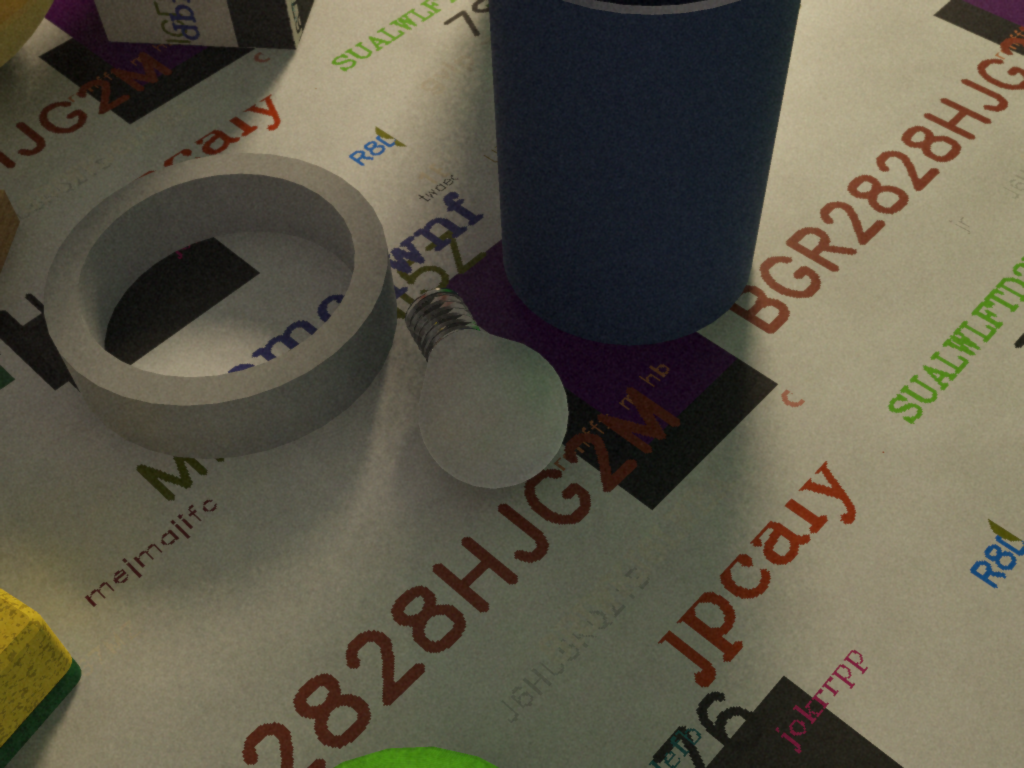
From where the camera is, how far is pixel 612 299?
321 mm

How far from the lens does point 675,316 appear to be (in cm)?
32.8

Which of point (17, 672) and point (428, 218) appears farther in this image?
point (428, 218)

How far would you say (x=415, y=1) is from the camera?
17.28 inches

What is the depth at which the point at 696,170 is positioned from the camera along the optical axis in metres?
0.29

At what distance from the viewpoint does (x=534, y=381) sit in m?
0.29

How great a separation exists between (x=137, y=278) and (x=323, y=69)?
4.28 inches

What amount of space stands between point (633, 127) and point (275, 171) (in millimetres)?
124

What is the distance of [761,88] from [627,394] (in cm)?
9.0

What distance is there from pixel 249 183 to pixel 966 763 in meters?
0.25

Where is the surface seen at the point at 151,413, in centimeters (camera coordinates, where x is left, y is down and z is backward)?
(9.2, 0.8, -30.3)

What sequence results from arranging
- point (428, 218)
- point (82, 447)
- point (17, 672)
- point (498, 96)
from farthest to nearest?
point (428, 218) > point (82, 447) > point (498, 96) > point (17, 672)

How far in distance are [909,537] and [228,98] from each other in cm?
26.5

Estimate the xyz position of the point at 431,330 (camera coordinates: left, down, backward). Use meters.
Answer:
(0.021, -0.014, -0.308)

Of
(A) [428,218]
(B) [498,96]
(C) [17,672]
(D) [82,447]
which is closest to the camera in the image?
(C) [17,672]

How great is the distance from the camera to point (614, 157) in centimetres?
28.1

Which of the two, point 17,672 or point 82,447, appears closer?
point 17,672

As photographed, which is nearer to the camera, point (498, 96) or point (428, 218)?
point (498, 96)

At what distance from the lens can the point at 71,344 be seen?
311 millimetres

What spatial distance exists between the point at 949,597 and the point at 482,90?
226mm

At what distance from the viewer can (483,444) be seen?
0.925ft

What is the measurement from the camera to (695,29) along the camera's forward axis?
9.96 inches

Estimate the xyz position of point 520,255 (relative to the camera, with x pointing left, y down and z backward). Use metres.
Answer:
(-0.002, -0.036, -0.332)
